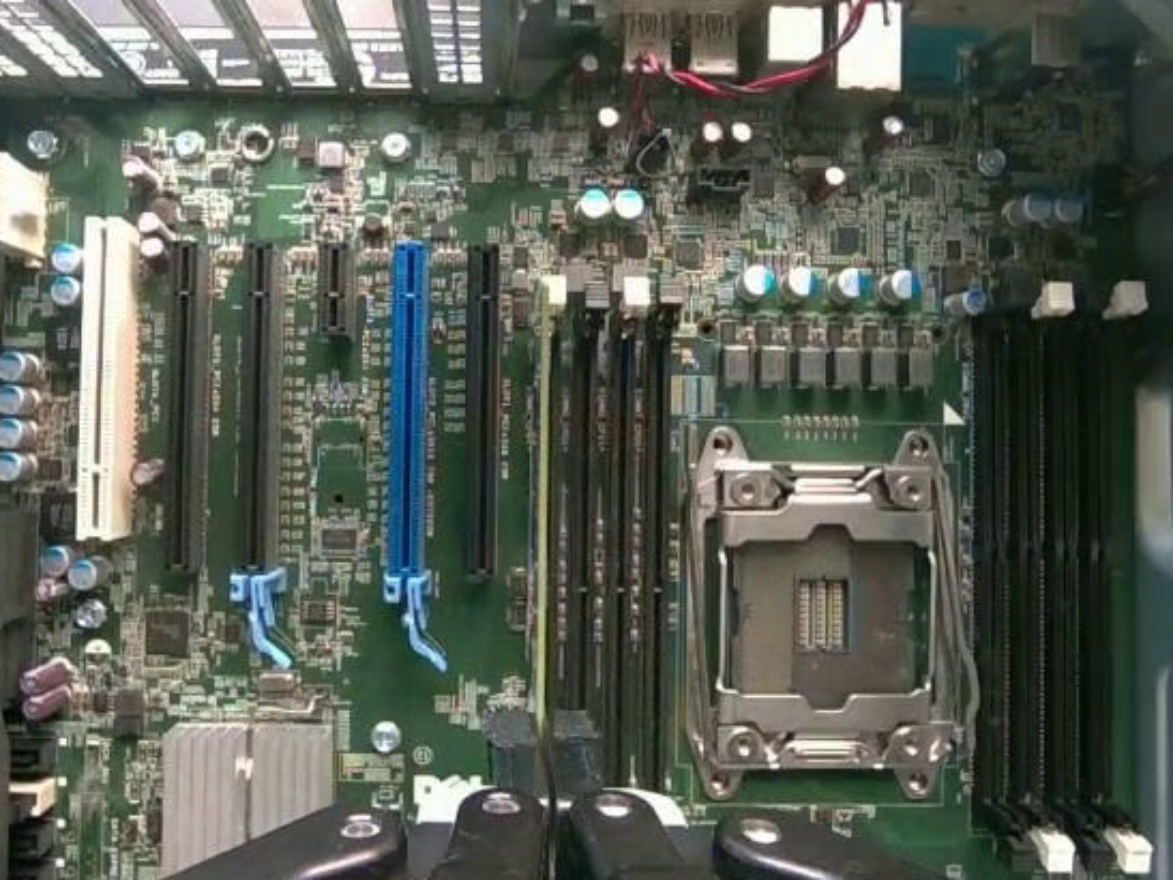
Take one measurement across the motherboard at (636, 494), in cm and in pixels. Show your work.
True size ~ 31.5 cm
Opposite edges: (9, 494), (1122, 494)
Size in pixels = 1122 - 9 = 1113 px
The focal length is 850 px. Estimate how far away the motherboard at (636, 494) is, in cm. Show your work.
Distance = focal length * true size / size in pixels = 850 * 31.5 / 1113 = 24.1 cm
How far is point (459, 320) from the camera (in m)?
0.238
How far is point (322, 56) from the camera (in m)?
0.216
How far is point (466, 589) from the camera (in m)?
0.235
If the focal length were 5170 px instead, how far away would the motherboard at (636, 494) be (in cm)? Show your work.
Distance = focal length * true size / size in pixels = 5170 * 31.5 / 1113 = 146.3 cm
